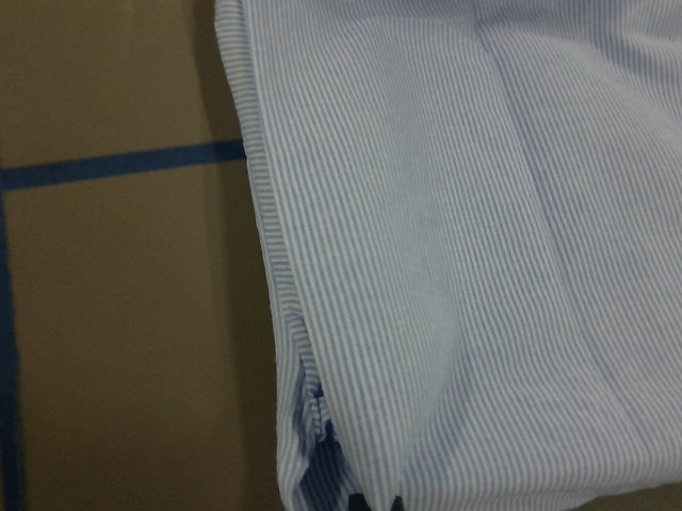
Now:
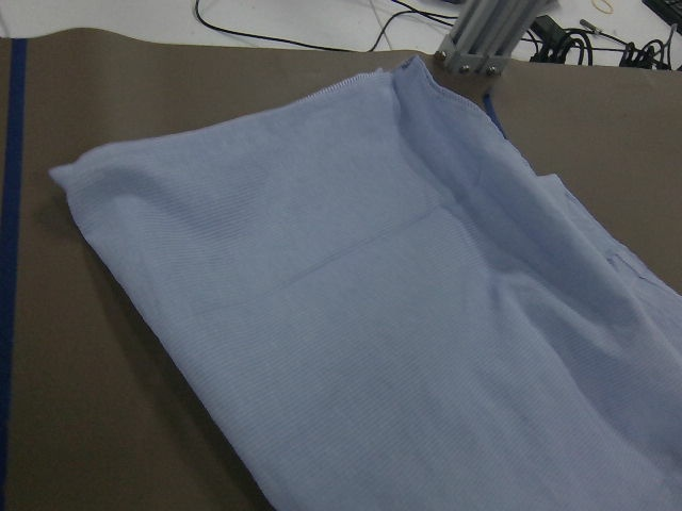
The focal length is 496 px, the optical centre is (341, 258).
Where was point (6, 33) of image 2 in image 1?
out of view
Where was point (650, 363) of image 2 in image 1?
out of view
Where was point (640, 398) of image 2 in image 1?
out of view
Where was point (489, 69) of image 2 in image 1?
out of view
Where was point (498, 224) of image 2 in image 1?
out of view
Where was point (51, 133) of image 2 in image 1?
out of view
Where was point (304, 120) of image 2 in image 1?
out of view
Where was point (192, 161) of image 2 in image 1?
out of view
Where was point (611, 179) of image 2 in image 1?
out of view
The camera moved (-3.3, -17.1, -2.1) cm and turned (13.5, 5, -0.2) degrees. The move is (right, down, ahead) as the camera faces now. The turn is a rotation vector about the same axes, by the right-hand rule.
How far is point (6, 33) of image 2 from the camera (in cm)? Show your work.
Same point in image 1: out of view, so can't triangulate
Estimated depth ≈ 50.7 cm
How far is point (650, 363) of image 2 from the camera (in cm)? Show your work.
Same point in image 1: out of view, so can't triangulate
Estimated depth ≈ 36.9 cm
